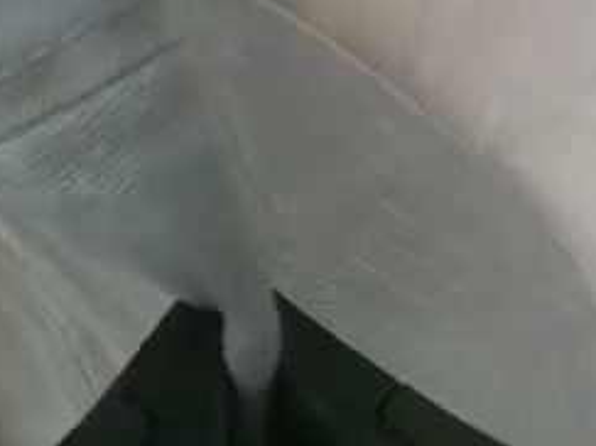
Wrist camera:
distance from camera to the spot at <234, 64>? [millimeters] No need to be exact. Don't use digits.
Answer: One hundred thirty-four millimetres.
What's the spatial distance between the spot at <310, 430> and the spot at <23, 322>? [millimeters] No need to be exact. Don't use digits.
Answer: Ninety-seven millimetres.
Compute the depth of the spot at <472, 30> in camera coordinates. [millimeters] No need to be exact. Don't use digits.
Answer: One hundred thirty-six millimetres.
Say how far the spot at <234, 64> is from the spot at <472, 30>. [millimeters] No need to be exact. Don't use digits.
Answer: Thirty-nine millimetres.
Which of the spot at <310, 430> and the spot at <23, 322> is the camera farther from?
Answer: The spot at <23, 322>.
I'd like the distance from the camera to the spot at <472, 172>. [millimeters] No need to be exact. Don't use digits.
Answer: One hundred forty-seven millimetres.
From the camera, how far is the spot at <1, 8>? [millimeters] No need to be exact. Don't use digits.
Answer: One hundred twenty-two millimetres.
